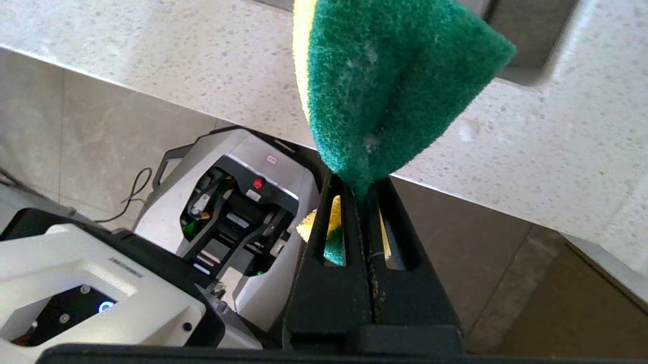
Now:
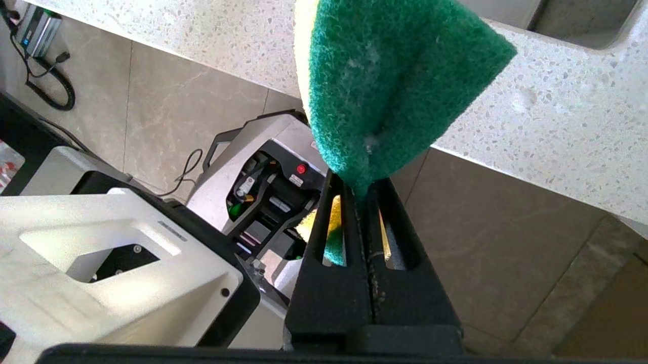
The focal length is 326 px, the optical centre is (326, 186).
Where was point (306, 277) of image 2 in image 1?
on the gripper
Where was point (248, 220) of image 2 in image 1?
[205, 238]
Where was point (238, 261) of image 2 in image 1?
[199, 291]
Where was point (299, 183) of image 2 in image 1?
[257, 198]
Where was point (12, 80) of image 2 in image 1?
out of view
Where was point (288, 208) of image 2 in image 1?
[247, 224]
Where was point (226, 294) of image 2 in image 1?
[188, 328]
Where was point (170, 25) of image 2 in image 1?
[116, 56]
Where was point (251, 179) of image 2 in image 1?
[206, 196]
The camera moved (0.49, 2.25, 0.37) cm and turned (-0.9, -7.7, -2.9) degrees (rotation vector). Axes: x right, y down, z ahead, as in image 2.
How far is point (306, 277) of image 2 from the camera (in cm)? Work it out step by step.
Same point in image 1: it moves with the camera, so can't triangulate
Estimated depth ≈ 7.9 cm
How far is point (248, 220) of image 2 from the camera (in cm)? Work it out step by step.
Same point in image 1: (205, 238)
Lens distortion: small
With the camera's turn undone = (205, 238) rotated by (0.9, 7.7, 2.9) degrees = (251, 226)
Shift in y = 226 - 220 = 6 px, too small to triangulate
Estimated depth ≈ 105.0 cm
